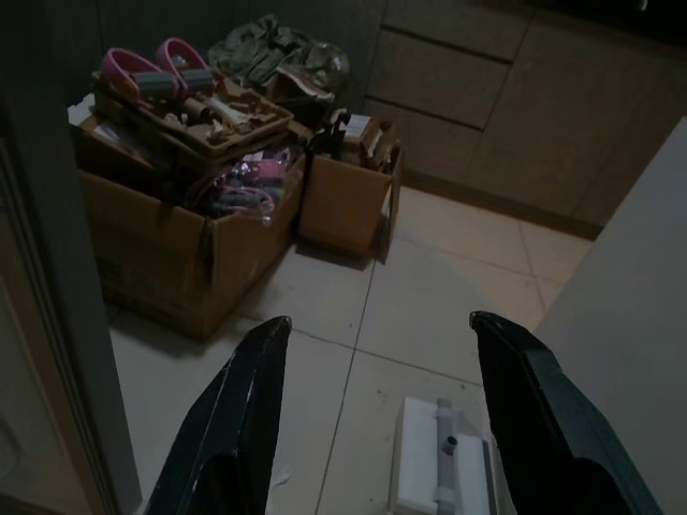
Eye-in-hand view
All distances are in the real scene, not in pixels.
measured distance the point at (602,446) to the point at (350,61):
1459 mm
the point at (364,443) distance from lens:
828 mm
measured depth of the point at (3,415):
396 mm
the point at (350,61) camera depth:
1385 mm
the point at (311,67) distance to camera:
1216 mm
